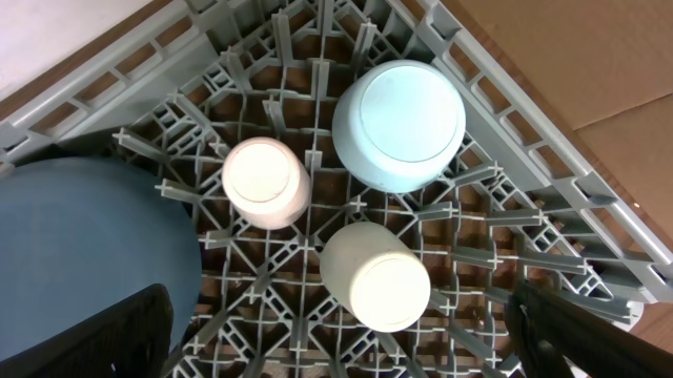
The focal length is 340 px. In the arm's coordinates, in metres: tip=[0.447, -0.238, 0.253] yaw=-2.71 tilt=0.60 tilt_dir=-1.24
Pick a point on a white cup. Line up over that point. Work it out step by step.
White cup: at (372, 272)
Going straight down, the gripper lands at: (318, 265)
Error right in the image ≈ 0.034 m
Error up in the image ≈ 0.000 m
Image right, in the arm's axes = (cos(yaw), sin(yaw)) = (cos(-2.71), sin(-2.71)) = (-0.908, -0.418)
Image up, in the arm's axes = (-sin(yaw), cos(yaw)) = (0.418, -0.908)
Move = error right × image right + error up × image up = 0.034 × (-0.908, -0.418) + 0.000 × (0.418, -0.908) = (-0.031, -0.014) m
New position = tip + move = (0.447, -0.238) + (-0.031, -0.014) = (0.416, -0.252) m
Length of the move = √((-0.031)² + (-0.014)²) = 0.034 m
Lined up to begin with (within 0.02 m)? 0.034 ≥ 0.02, so no
